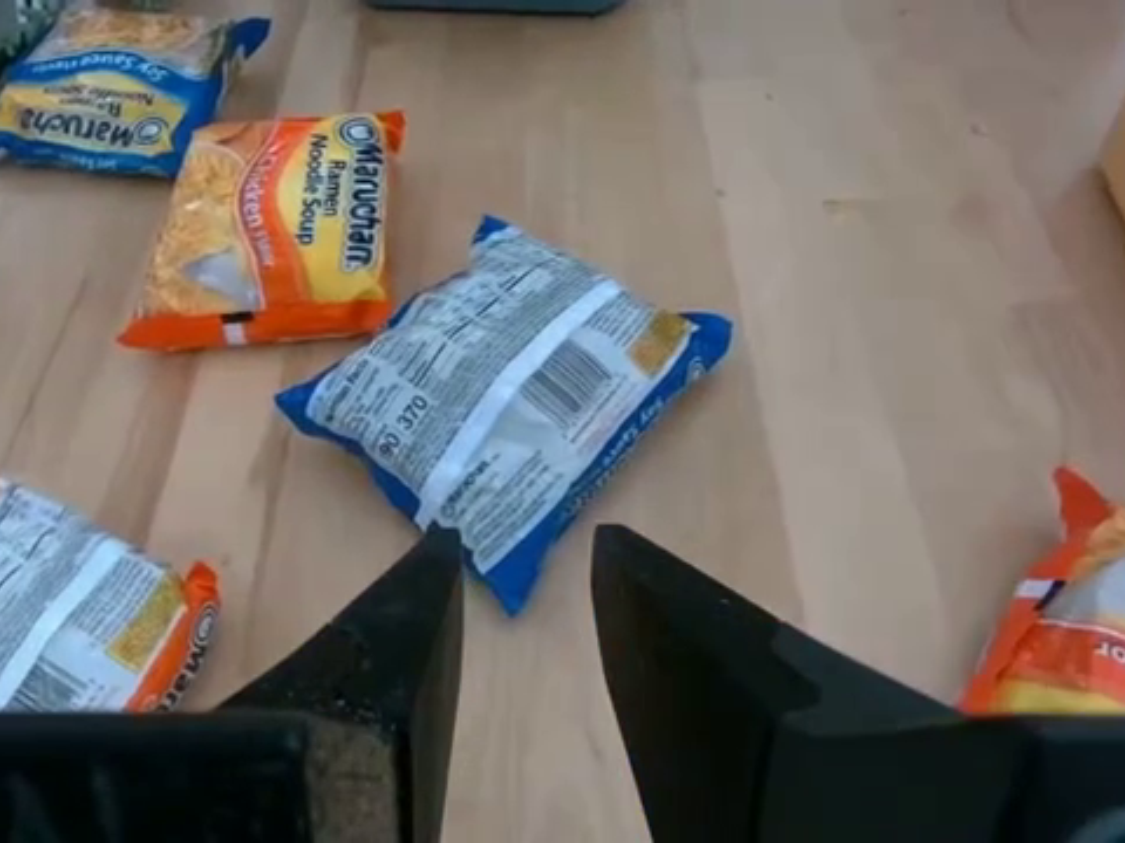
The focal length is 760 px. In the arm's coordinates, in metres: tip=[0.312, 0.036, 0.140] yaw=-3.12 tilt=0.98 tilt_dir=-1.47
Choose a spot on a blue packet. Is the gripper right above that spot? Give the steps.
Blue packet: at (111, 94)
Spot straight below the gripper: (536, 767)
Offset right in the picture ≈ -0.206 m
Offset up in the picture ≈ 0.327 m
Picture right, in the arm's axes = (cos(yaw), sin(yaw)) = (cos(-3.12), sin(-3.12)) = (-1.000, -0.022)
Picture up, in the arm's axes = (-sin(yaw), cos(yaw)) = (0.022, -1.000)
Move = offset right × picture right + offset up × picture up = -0.206 × (-1.000, -0.022) + 0.327 × (0.022, -1.000) = (0.213, -0.322) m
New position = tip + move = (0.312, 0.036) + (0.213, -0.322) = (0.525, -0.286) m
Length of the move = √(0.213² + (-0.322)²) = 0.386 m
Lined up (within 0.02 m)? 0.386 ≥ 0.02, so no
